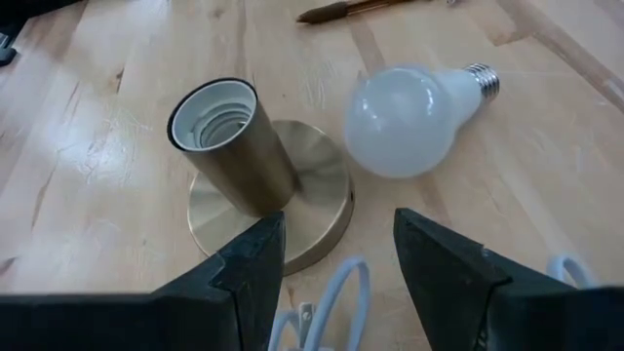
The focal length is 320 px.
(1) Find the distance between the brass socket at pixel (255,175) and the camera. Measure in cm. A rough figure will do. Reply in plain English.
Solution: From the lens, the brass socket at pixel (255,175) is about 14 centimeters away.
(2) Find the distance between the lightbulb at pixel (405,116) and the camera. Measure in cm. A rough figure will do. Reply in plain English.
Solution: From the lens, the lightbulb at pixel (405,116) is about 15 centimeters away.
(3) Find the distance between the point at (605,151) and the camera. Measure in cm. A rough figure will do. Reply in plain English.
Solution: From the lens, the point at (605,151) is about 16 centimeters away.
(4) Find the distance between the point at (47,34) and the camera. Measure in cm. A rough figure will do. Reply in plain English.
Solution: From the lens, the point at (47,34) is about 45 centimeters away.
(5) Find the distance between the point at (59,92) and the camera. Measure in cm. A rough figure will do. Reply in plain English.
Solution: From the lens, the point at (59,92) is about 34 centimeters away.
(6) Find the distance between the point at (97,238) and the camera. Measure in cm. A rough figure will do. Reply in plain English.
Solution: From the lens, the point at (97,238) is about 21 centimeters away.
